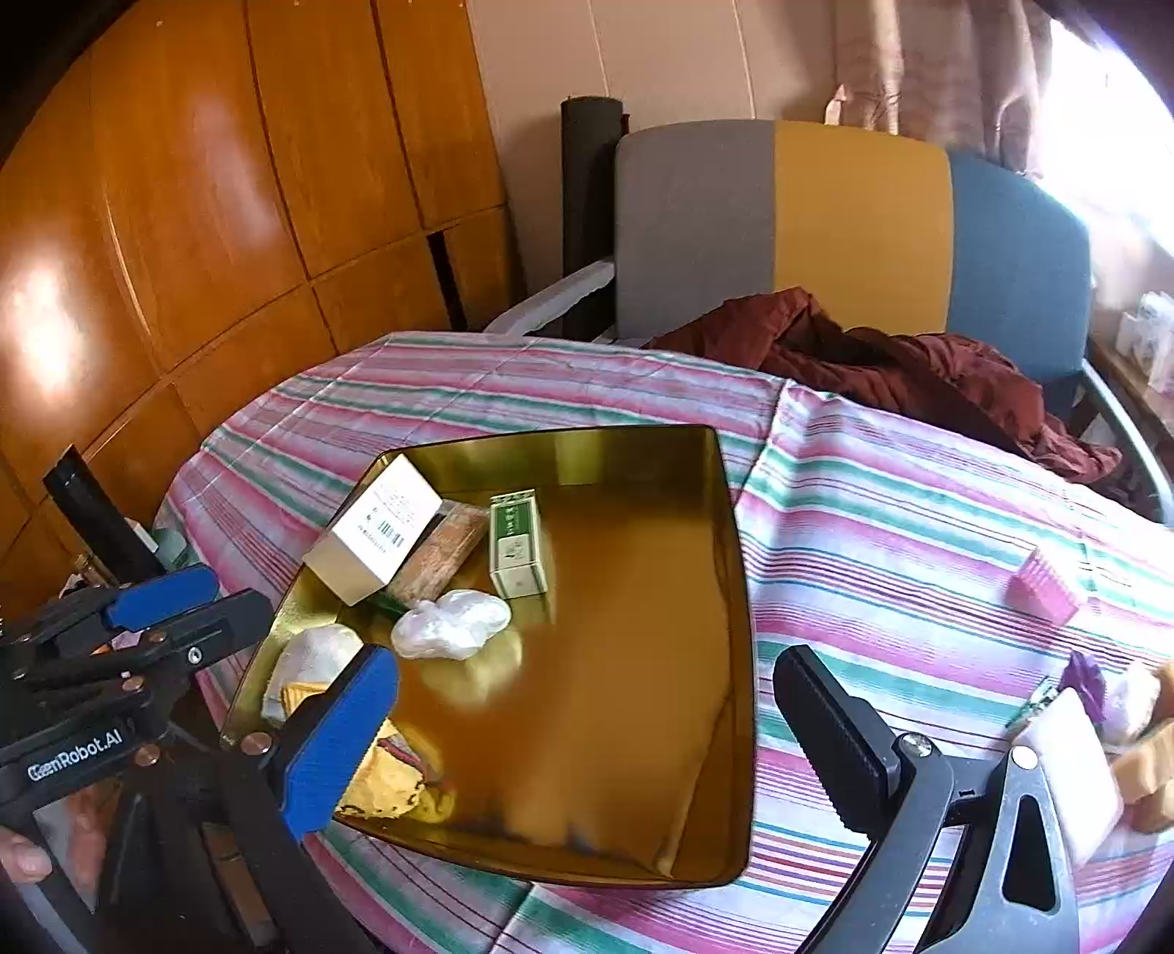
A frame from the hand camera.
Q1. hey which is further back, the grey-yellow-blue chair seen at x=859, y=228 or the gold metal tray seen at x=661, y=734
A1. The grey-yellow-blue chair.

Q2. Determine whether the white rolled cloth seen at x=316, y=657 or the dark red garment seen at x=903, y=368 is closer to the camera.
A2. The white rolled cloth.

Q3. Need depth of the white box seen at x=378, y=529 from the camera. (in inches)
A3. Around 10.8 inches.

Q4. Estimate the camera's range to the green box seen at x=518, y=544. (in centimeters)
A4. Around 28.1 centimeters.

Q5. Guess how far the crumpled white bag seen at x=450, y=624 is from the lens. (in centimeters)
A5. Around 23.3 centimeters.

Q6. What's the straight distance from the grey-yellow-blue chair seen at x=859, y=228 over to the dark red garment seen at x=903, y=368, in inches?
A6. Around 17.7 inches.

